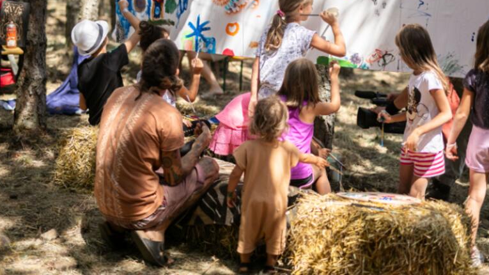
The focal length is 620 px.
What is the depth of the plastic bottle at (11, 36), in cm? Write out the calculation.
Endpoints: (11, 21), (11, 48)
Real size ~ 28.8 cm
Size in the image = 48 - 21 = 27 px
Depth = focal length * real size / size in the image = 620 * 28.8 / 27 = 661.3 cm
